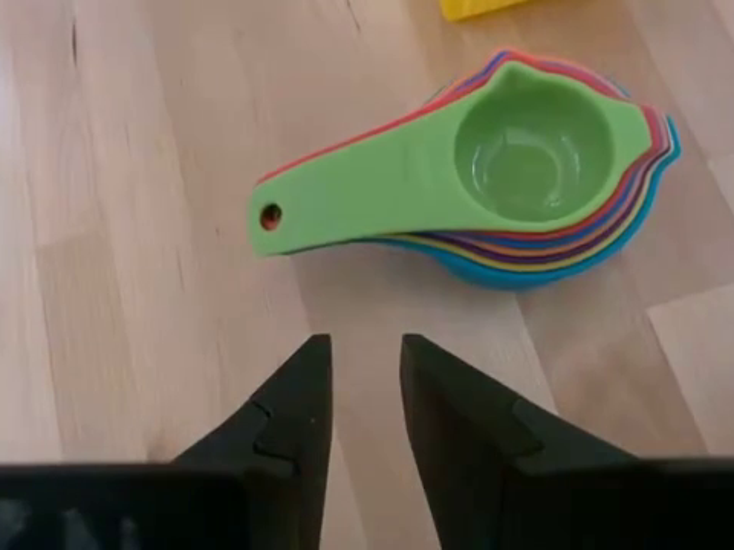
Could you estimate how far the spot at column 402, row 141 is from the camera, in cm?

17.2 cm.

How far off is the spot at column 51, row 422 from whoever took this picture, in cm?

23.3 cm.

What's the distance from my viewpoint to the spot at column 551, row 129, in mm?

176 mm.

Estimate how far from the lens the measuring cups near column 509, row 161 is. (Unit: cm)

17.6 cm.

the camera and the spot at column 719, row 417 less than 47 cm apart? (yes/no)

Yes.

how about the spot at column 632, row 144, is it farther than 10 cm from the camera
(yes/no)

Yes.

